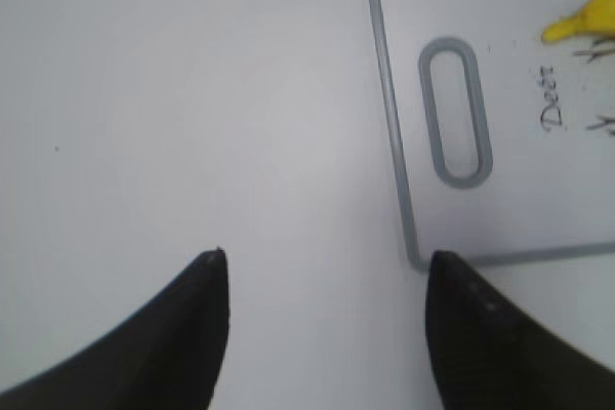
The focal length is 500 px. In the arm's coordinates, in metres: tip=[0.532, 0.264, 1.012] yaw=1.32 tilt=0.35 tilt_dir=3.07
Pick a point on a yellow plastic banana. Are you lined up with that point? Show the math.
Yellow plastic banana: pixel (608, 14)
Spot straight below the gripper: (344, 197)
Error right in the picture ~ 0.167 m
Error up in the picture ~ 0.122 m
Picture right, in the arm's axes = (cos(yaw), sin(yaw)) = (cos(1.32), sin(1.32)) = (0.248, 0.969)
Picture up, in the arm's axes = (-sin(yaw), cos(yaw)) = (-0.969, 0.248)
Move = error right * picture right + error up * picture up = 0.167 * (0.248, 0.969) + 0.122 * (-0.969, 0.248) = (-0.077, 0.192) m
Goal = tip + move = (0.532, 0.264) + (-0.077, 0.192) = (0.455, 0.456) m
Distance to move = sqrt((-0.077)**2 + 0.192**2) = 0.207 m
Lined up (within 0.02 m)? 0.207 >= 0.02, so no
